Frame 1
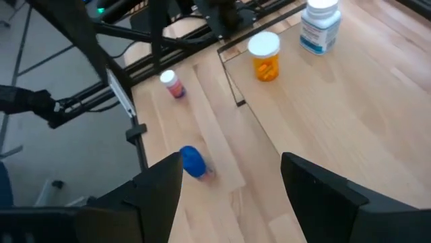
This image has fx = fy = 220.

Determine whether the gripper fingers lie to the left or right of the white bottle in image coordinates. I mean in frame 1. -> Left.
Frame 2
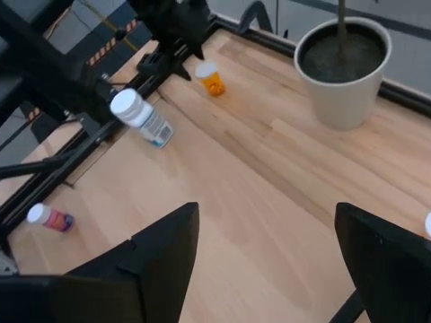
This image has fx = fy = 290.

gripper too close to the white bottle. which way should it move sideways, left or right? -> Right.
